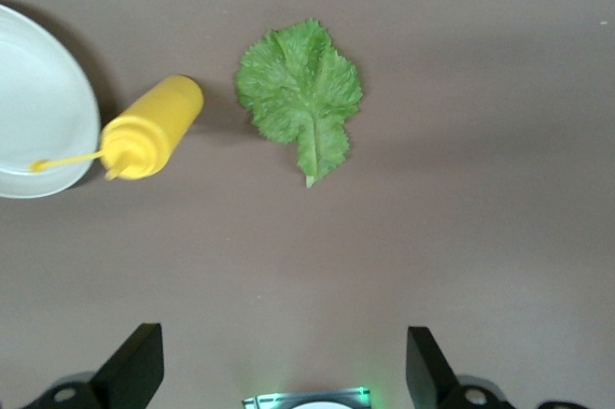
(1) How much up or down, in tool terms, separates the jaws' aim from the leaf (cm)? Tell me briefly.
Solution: Go 12.2 centimetres up.
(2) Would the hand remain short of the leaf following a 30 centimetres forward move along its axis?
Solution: No
